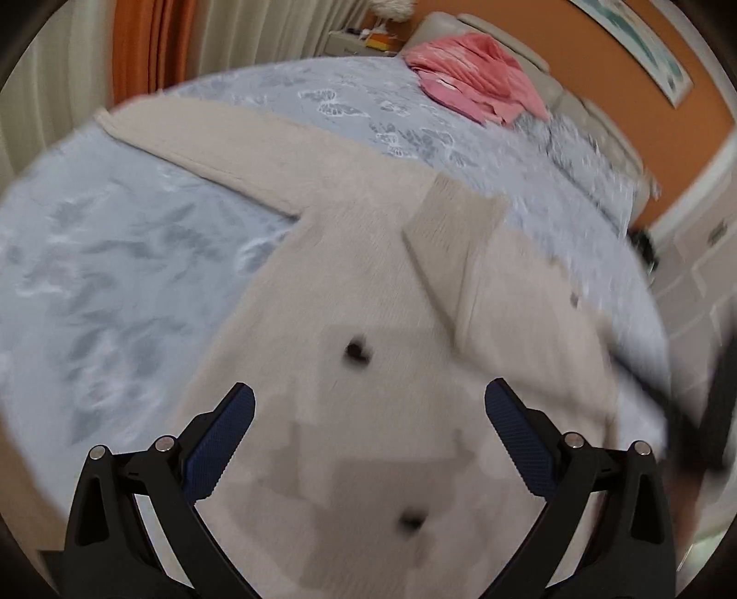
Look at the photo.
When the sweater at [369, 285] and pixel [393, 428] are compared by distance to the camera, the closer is pixel [393, 428].
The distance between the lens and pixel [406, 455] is 17.4 centimeters.
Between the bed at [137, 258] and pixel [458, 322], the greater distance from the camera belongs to pixel [458, 322].
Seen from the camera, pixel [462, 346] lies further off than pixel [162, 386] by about 9.4 centimeters.
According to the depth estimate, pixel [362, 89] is 52.6 centimeters from the camera.
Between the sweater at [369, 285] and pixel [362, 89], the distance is 55.3 centimeters.
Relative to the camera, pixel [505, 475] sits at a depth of 18.8 centimeters.
